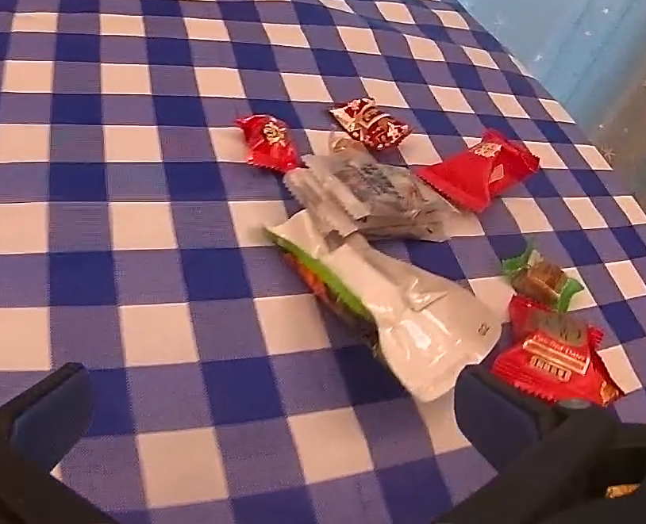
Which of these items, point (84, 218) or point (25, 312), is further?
point (84, 218)

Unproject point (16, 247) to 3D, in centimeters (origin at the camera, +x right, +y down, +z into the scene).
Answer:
(-12.7, -0.5, 22.2)

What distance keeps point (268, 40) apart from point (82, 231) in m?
0.203

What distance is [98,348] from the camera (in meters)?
0.210

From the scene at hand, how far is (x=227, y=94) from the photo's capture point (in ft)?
1.084

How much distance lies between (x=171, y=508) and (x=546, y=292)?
20.8cm

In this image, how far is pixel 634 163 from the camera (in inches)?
44.31

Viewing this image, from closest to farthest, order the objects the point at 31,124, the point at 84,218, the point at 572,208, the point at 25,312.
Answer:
the point at 25,312 < the point at 84,218 < the point at 31,124 < the point at 572,208

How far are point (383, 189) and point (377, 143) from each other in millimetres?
71

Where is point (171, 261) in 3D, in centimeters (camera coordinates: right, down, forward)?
(-6.4, 0.0, 24.6)

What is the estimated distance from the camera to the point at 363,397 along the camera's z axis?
0.767ft

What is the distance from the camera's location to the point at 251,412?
215 millimetres

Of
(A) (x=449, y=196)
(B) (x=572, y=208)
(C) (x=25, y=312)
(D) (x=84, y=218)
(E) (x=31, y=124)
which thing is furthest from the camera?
(B) (x=572, y=208)

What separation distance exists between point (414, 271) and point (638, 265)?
207mm

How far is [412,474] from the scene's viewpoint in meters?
0.218

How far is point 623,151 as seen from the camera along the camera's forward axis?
1126 millimetres

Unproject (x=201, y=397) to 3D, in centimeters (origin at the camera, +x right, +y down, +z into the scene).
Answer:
(-4.4, 5.0, 21.2)

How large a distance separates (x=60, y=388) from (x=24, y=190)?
0.533 feet

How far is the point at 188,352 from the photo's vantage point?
22.2 centimetres

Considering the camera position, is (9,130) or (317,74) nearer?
(9,130)

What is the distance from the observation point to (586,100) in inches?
40.98

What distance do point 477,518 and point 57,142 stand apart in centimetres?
26.5

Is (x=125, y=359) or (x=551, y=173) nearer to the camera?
(x=125, y=359)
